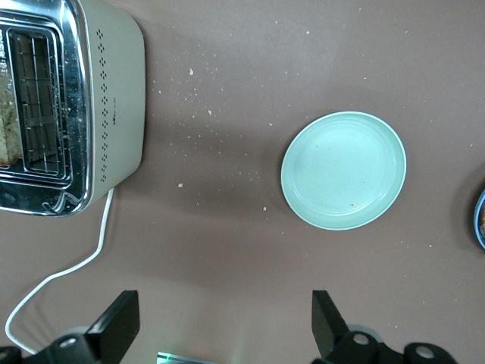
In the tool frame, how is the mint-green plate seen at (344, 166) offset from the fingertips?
17.3 cm right, then 6.5 cm up, then 32.6 cm forward

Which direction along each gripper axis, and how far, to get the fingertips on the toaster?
15.1 cm left, then 17.6 cm up, then 12.4 cm forward

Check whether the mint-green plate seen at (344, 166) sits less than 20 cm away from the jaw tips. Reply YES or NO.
NO

